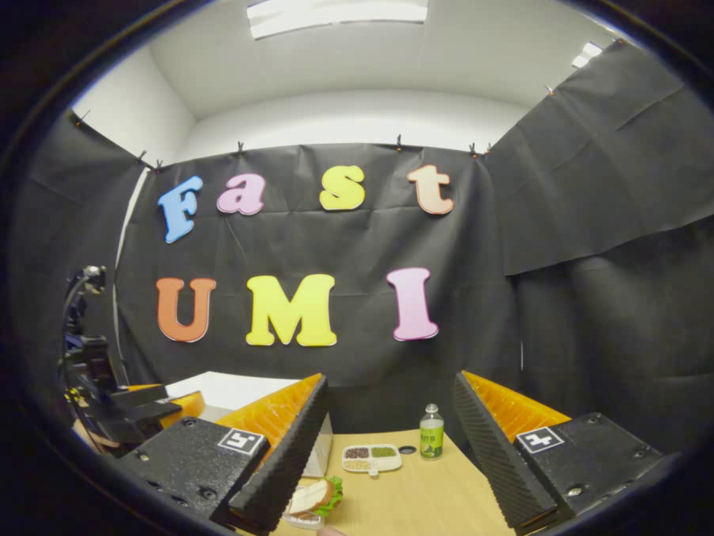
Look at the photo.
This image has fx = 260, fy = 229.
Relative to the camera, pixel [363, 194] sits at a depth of 1071 mm.
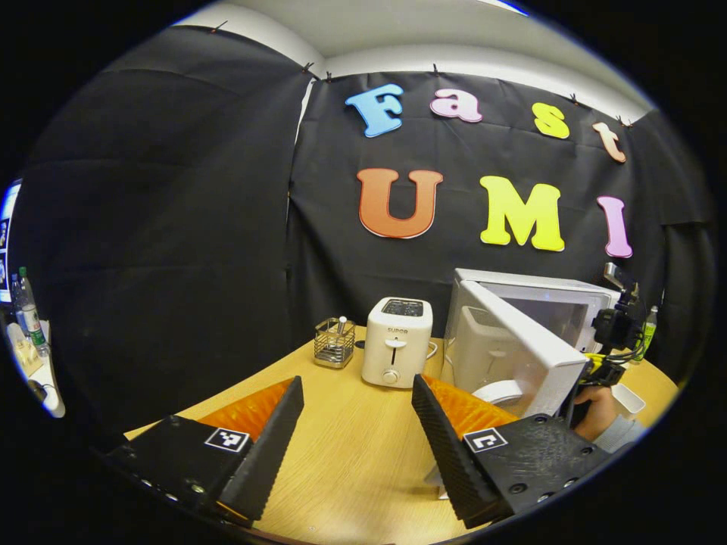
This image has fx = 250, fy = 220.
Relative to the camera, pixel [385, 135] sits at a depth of 802 mm.
